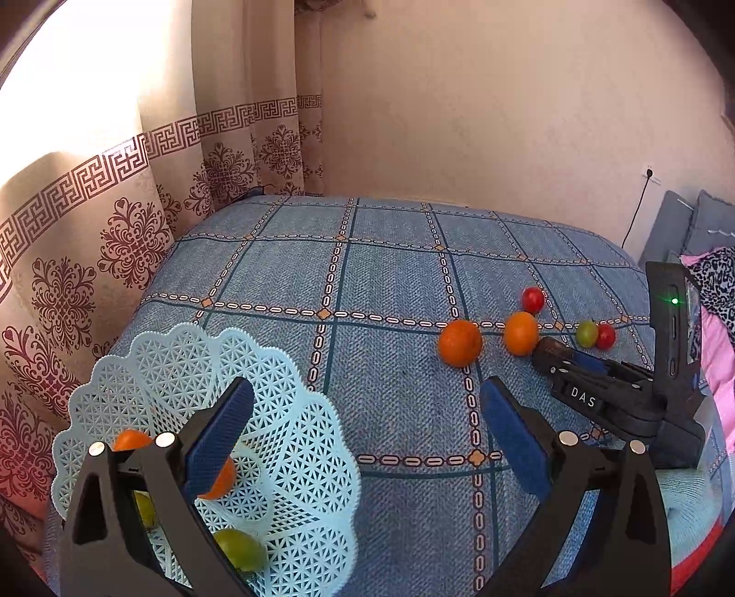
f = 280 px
More than 10 centimetres between the camera and the point at (393, 356)? (Y/N)
Y

Which is at a greater distance from the camera, the point at (486, 304) or the point at (375, 173)? Tell me briefly.
The point at (375, 173) is more distant.

Does the point at (600, 316) fall at a range of less than 60 centimetres from the camera? (Y/N)
Y

